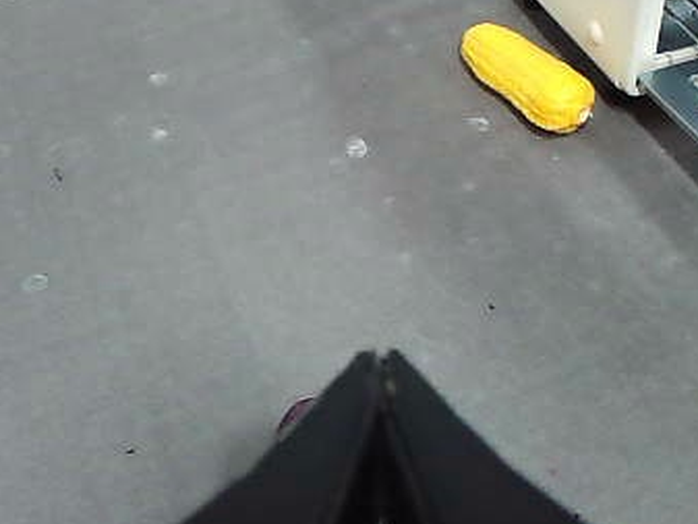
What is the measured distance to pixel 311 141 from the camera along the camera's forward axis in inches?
26.44

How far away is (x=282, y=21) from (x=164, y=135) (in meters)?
0.161

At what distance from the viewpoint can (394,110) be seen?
0.687 metres

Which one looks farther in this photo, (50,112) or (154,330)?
(50,112)

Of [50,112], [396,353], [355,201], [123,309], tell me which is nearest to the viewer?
[396,353]

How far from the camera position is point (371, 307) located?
56.4 cm

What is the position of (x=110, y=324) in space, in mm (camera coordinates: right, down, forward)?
(-143, 37, 574)

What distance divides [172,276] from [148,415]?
0.330ft

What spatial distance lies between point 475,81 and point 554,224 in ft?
0.519

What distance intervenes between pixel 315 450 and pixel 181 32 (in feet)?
2.383

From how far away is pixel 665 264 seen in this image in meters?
0.565

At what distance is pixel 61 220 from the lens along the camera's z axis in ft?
2.091

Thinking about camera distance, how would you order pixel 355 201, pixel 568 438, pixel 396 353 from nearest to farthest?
pixel 568 438, pixel 396 353, pixel 355 201

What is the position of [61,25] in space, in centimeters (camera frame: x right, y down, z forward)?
(-24.6, -20.2, 80.1)

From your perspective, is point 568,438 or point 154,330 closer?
point 568,438

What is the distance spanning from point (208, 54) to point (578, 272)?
360 millimetres

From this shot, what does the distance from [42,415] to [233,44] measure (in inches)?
14.04

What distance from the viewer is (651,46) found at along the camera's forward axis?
24.12 inches

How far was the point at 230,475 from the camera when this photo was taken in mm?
498

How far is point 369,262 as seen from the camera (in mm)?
589

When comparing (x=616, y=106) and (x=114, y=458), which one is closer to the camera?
(x=114, y=458)

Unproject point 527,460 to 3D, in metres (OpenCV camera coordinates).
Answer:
(0.091, 0.101, 0.487)

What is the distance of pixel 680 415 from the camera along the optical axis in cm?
49.6
